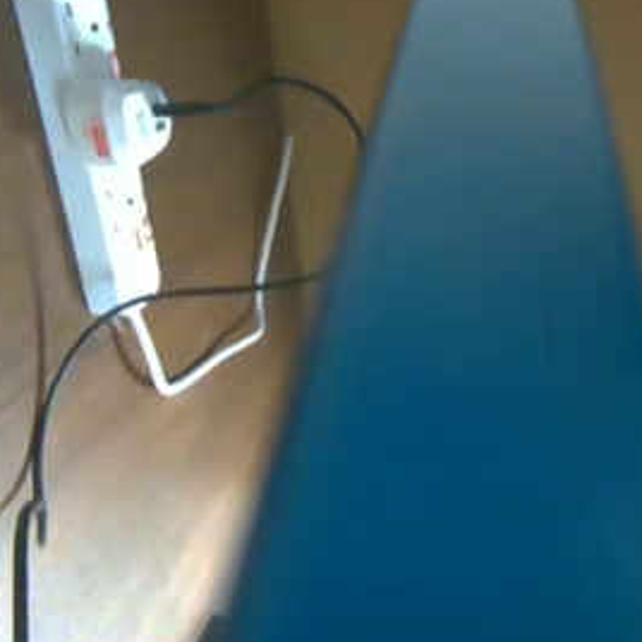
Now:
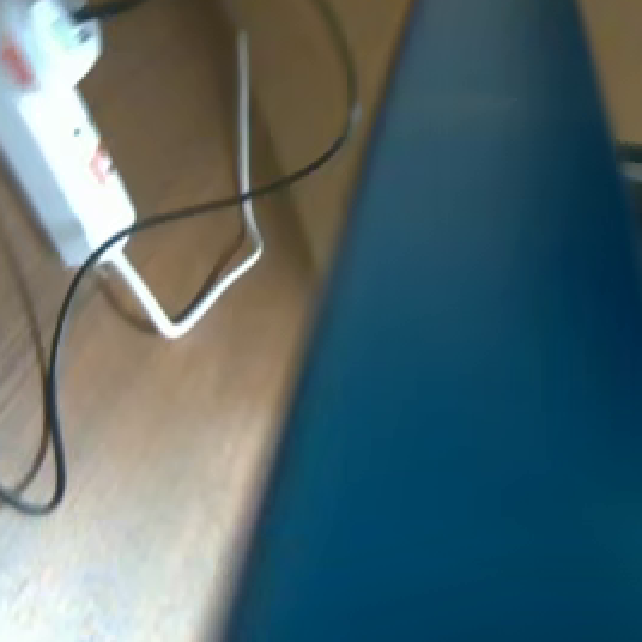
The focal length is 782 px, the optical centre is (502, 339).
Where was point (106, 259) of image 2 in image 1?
[125, 315]
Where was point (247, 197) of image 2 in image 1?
[260, 288]
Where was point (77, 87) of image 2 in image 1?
[142, 167]
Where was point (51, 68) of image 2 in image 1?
[125, 148]
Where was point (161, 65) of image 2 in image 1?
[214, 156]
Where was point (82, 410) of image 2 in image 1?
[69, 444]
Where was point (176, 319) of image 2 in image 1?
[171, 379]
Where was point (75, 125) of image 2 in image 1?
[130, 196]
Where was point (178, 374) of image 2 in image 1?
[162, 429]
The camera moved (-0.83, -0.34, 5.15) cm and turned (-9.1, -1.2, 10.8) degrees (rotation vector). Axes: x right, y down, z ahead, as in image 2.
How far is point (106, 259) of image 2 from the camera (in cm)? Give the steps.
In image 1: (125, 315)
Lens distortion: small
With the camera's turn undone = (125, 315) rotated by (9.1, 1.2, -10.8) degrees = (132, 261)
Parallax in x = 132 - 106 = 26 px
Pixels from centre = 132 - 502 = -370 px
Depth = (focal length * move right - pixels from centre * move ahead) / parallax = (782 * (-0.83) - (-370) * 5.15) / 26 = (-649.06 - (-1905.5)) / 26 = 1256.44 / 26 = 48.3 cm
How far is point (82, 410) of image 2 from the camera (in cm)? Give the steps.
In image 1: (69, 444)
Lens distortion: small
With the camera's turn undone = (69, 444) rotated by (9.1, 1.2, -10.8) degrees = (112, 395)
Parallax in x = 112 - 82 = 30 px
Pixels from centre = 112 - 502 = -390 px
Depth = (focal length * move right - pixels from centre * move ahead) / parallax = (782 * (-0.83) - (-390) * 5.15) / 30 = (-649.06 - (-2008.5)) / 30 = 1359.44 / 30 = 45.3 cm
